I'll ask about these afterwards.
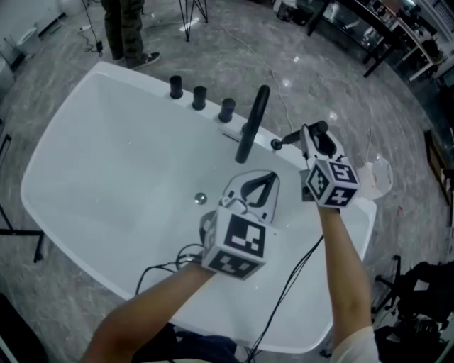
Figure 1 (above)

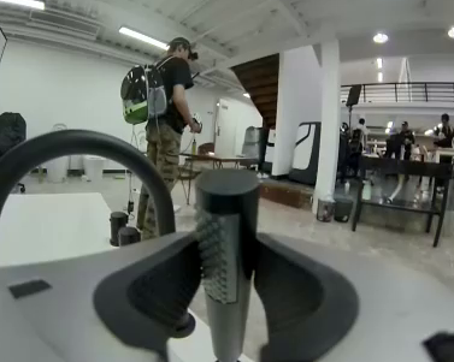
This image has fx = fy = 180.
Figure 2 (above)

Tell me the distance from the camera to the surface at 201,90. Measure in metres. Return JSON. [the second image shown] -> {"estimate_m": 4.51}
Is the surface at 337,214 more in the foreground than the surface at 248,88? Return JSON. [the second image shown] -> {"estimate": true}
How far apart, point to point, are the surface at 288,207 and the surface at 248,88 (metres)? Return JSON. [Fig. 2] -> {"estimate_m": 3.09}
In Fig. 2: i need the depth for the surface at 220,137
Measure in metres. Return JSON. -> {"estimate_m": 5.04}
